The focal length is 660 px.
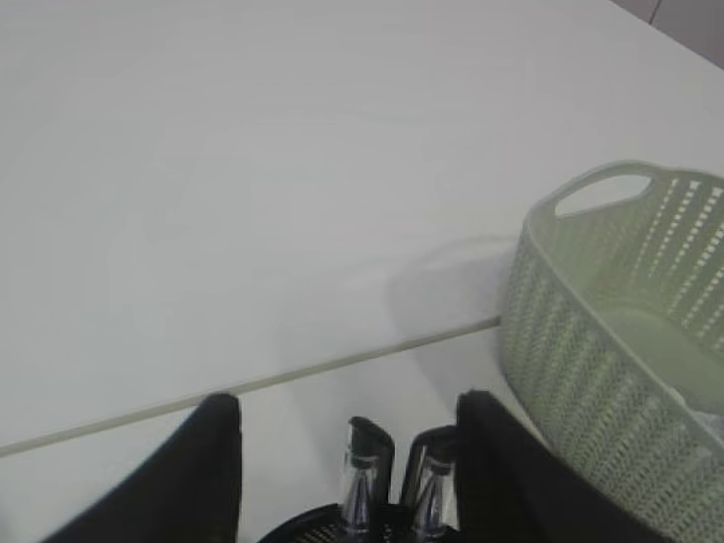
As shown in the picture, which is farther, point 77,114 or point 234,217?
point 77,114

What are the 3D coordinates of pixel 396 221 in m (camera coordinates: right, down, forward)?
(0.023, -0.033, 0.439)

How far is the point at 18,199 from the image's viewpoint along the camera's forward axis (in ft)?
1.30

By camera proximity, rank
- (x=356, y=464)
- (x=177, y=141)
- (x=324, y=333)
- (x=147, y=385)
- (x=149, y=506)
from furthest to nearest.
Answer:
(x=177, y=141)
(x=324, y=333)
(x=147, y=385)
(x=356, y=464)
(x=149, y=506)

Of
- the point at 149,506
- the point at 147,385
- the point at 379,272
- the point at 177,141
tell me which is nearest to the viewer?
the point at 149,506

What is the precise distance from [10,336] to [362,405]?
0.578 ft

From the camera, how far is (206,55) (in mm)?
569

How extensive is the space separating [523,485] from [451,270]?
32.6 cm

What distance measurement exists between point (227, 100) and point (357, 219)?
0.555 feet

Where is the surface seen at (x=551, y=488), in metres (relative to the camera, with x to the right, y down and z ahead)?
(0.024, 0.028, 0.086)

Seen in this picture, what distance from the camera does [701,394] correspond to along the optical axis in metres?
0.36

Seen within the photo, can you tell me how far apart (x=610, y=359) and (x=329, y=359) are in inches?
5.52

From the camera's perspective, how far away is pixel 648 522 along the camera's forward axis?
0.27 metres

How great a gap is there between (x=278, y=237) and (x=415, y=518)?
0.879ft

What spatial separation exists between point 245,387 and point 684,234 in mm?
254

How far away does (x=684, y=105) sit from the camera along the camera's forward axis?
0.64m

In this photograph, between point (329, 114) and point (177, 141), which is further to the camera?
point (329, 114)

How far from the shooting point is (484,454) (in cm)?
9.9

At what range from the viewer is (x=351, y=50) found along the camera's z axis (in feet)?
2.04

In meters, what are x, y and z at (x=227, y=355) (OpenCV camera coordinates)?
(-0.068, 0.043, 0.333)

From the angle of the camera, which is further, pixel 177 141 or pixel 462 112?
pixel 462 112

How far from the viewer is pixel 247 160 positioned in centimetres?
46.4

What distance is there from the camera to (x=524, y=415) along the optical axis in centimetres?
32.8
